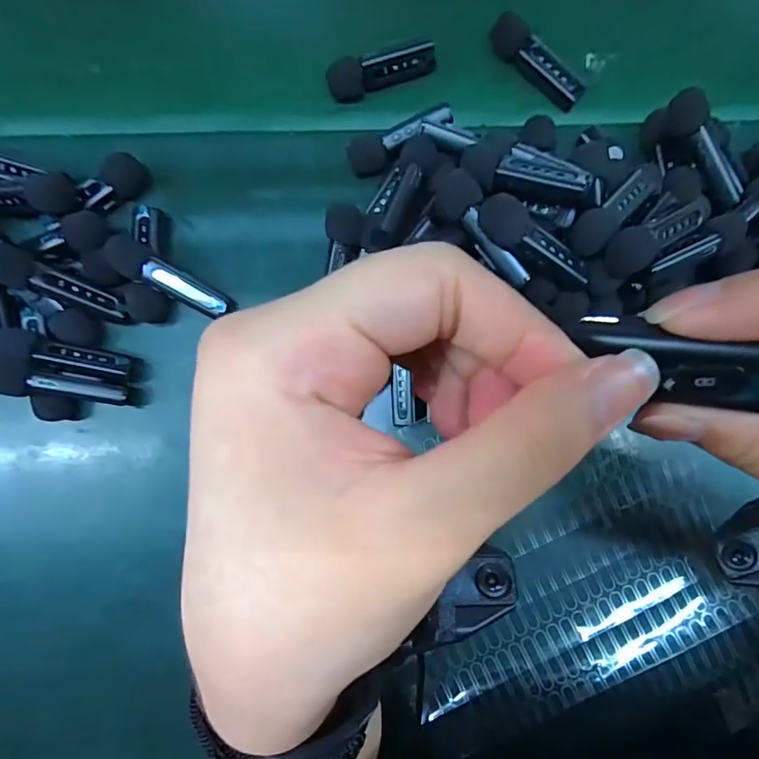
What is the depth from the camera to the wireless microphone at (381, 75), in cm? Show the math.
Edges: (326, 84), (436, 60)
True size across the line of sight ≈ 6.8 cm
Size in pixels = √((436 − 326)² + (84 − 60)²) = 113 px
Focal length ≈ 480 px
Depth = focal length × true size ÷ size in pixels = 480 × 6.8 ÷ 113 = 28.9 cm
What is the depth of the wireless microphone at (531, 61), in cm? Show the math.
Edges: (494, 22), (576, 103)
True size across the line of sight ≈ 7.1 cm
Size in pixels = √((576 − 494)² + (103 − 22)²) = 115 px
Depth = focal length × true size ÷ size in pixels = 480 × 7.1 ÷ 115 = 29.6 cm
